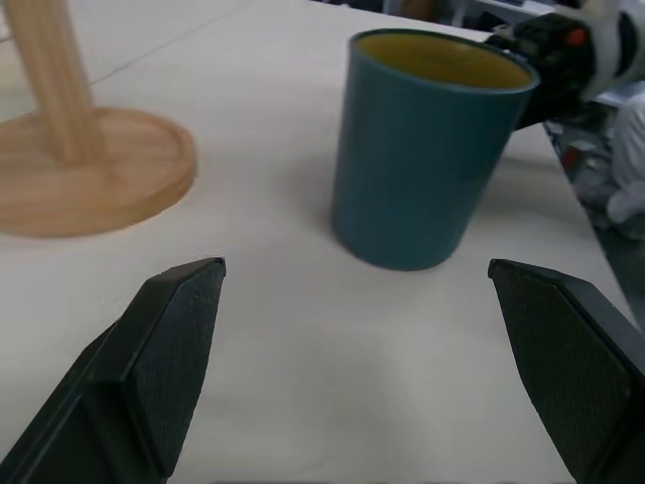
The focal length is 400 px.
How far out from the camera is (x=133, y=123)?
262 millimetres

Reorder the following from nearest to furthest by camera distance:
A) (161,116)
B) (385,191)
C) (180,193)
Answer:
(385,191), (180,193), (161,116)

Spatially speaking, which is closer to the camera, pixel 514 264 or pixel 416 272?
pixel 514 264

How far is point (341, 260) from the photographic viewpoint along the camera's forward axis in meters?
0.20

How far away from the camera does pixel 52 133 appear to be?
20.7 centimetres

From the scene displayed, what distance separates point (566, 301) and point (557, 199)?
9.51 inches

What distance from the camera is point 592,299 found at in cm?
7.2

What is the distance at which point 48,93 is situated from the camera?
19.4 centimetres

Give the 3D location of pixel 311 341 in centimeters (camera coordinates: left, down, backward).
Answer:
(0.4, 3.9, -16.0)

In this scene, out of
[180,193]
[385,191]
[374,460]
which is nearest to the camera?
[374,460]

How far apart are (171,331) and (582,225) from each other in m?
0.27

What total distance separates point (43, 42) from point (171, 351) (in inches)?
7.33

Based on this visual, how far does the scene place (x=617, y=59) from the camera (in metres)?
0.23

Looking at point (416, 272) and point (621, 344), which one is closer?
point (621, 344)

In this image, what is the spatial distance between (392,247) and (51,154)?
0.645 feet

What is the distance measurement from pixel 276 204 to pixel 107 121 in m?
0.13

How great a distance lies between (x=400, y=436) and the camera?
5.29 inches

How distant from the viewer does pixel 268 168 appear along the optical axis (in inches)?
10.15

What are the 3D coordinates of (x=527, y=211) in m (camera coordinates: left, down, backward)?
(-0.134, -0.021, -0.258)

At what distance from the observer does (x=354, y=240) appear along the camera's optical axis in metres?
0.20

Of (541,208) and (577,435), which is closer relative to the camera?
(577,435)

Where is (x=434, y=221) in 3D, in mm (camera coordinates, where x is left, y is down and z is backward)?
(-50, -10, -177)

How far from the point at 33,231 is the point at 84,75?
0.271 ft
